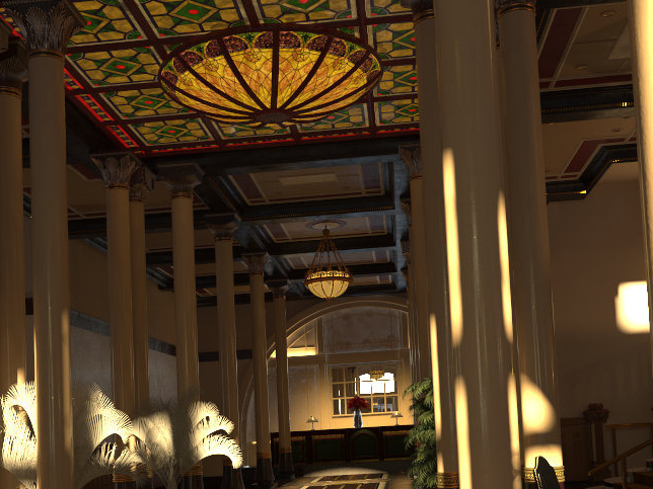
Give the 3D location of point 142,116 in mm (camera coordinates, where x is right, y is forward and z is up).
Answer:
(-2744, 13497, 1861)

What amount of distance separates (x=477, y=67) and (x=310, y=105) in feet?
22.6

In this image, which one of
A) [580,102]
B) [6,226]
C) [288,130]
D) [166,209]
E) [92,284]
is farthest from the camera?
[92,284]

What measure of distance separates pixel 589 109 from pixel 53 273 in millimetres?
8428

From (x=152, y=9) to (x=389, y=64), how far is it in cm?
329

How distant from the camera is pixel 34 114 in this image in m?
9.17

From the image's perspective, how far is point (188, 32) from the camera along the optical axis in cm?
1092

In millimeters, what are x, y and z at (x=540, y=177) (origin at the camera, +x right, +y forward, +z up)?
(2051, 8604, 623)

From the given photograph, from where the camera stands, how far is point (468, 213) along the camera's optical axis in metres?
5.08

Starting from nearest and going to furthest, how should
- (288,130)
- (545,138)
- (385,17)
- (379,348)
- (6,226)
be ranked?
(6,226), (385,17), (288,130), (545,138), (379,348)

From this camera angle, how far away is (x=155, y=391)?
25.4m

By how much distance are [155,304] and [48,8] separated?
1764cm

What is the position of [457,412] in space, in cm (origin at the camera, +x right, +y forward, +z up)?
(77, 496, -96)

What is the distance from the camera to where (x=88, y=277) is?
817 inches

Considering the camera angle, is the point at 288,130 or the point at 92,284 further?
the point at 92,284

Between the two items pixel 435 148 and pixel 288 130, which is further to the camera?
pixel 288 130

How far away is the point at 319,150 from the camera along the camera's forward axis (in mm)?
15109

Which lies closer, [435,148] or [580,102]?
[435,148]

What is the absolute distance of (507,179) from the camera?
9.46 m

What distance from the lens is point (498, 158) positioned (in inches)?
204

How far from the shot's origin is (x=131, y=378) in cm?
1348

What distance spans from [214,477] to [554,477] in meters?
23.4

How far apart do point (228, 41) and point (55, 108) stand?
2504mm
